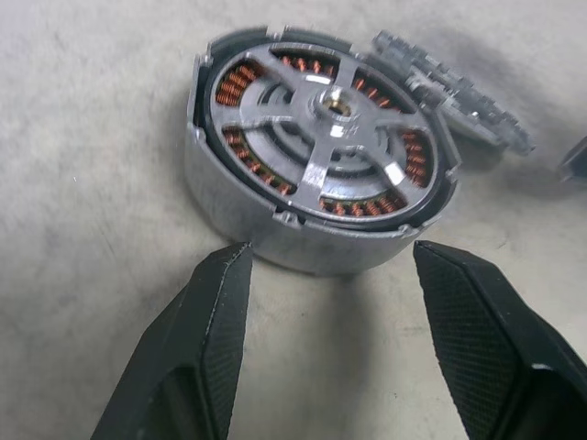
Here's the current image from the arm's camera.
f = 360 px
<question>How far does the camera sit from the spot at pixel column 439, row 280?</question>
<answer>About 9 cm</answer>
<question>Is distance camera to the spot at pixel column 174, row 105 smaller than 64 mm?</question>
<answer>Nope</answer>
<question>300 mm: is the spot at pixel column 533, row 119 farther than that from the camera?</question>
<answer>Nope</answer>
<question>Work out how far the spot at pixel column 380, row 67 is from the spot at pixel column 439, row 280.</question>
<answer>About 9 cm</answer>
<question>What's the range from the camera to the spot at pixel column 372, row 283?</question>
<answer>About 12 cm</answer>
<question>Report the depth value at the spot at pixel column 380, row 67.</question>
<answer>About 14 cm</answer>
